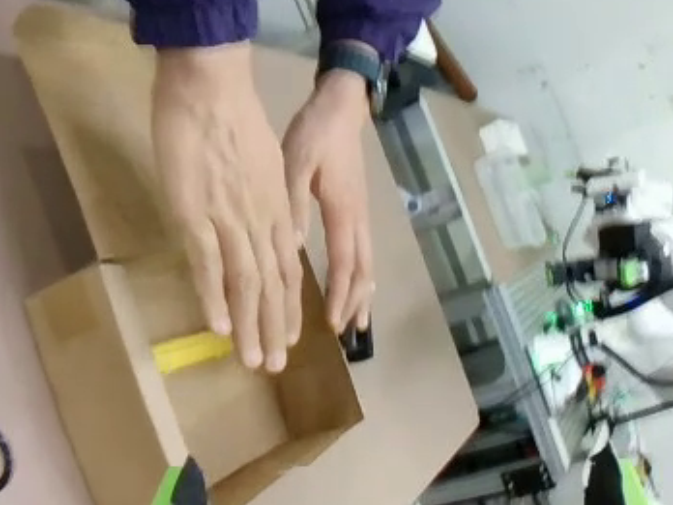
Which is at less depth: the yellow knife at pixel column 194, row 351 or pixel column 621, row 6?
The yellow knife at pixel column 194, row 351
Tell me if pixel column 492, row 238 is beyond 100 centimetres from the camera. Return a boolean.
True
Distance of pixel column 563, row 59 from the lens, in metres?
3.146 metres
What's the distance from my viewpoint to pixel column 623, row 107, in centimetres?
305.7 centimetres
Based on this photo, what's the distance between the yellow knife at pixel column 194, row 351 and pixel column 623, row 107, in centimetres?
299.1 centimetres
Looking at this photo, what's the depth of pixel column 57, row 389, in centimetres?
44.3 centimetres
